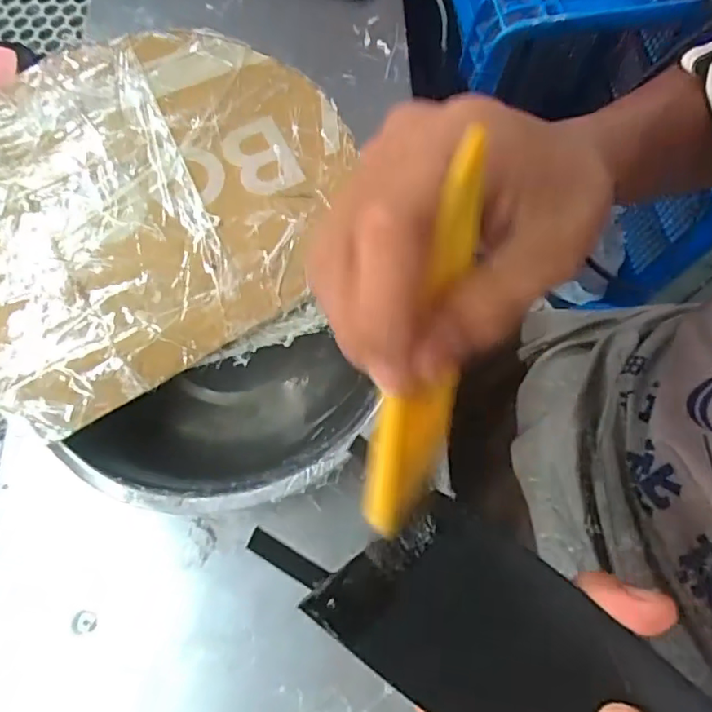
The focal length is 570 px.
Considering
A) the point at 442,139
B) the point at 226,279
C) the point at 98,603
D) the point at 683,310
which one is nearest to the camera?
the point at 442,139

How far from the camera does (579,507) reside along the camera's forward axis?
38.5 centimetres

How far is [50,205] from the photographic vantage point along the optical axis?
0.28 meters

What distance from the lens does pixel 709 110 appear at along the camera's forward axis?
284mm

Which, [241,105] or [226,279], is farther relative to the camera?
[241,105]

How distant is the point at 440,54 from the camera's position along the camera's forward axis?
485 mm

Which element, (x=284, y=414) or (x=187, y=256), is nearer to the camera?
(x=187, y=256)

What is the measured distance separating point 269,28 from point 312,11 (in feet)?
0.12

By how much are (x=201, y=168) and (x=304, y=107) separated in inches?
2.61

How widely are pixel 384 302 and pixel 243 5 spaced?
0.38 m

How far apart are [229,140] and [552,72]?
33.0 cm

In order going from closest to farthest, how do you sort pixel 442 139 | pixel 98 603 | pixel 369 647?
pixel 442 139 → pixel 369 647 → pixel 98 603

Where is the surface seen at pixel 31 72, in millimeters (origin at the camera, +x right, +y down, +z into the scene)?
(-183, -160, 308)

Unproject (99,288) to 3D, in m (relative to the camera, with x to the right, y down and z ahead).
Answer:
(-0.124, -0.033, 0.274)

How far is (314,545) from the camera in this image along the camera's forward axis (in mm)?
310

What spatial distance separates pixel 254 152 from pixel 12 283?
0.14m

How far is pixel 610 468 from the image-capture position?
401 mm

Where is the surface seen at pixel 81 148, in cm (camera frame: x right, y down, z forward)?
(-14.6, -11.1, 29.4)

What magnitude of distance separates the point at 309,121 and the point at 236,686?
0.951 ft

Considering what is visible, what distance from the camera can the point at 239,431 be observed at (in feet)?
1.04

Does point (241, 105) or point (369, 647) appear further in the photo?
point (241, 105)

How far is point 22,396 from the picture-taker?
259 millimetres

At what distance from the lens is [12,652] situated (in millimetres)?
296
